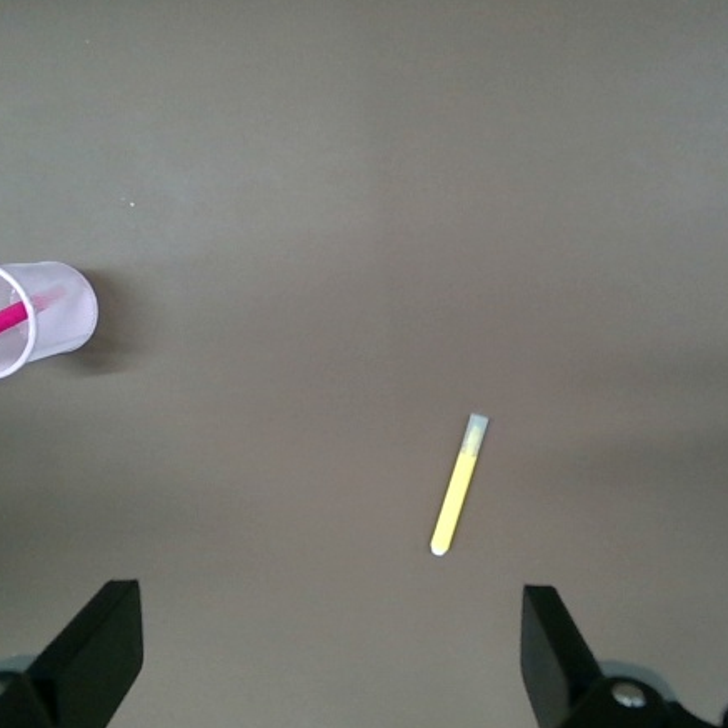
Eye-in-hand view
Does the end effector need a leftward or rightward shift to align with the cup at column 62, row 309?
Pretty sure it's left.
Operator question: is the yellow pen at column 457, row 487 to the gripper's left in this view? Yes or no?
no
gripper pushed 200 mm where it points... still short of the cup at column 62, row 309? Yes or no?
yes
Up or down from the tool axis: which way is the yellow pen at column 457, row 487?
The gripper should go down.
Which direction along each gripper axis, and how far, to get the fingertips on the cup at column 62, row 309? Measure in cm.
Shift 24.3 cm left, 6.3 cm up and 36.8 cm forward.
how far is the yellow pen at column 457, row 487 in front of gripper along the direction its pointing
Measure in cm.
Approx. 39.8 cm.
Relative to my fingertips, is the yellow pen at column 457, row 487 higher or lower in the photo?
In the photo, the yellow pen at column 457, row 487 appears higher than the fingertips.
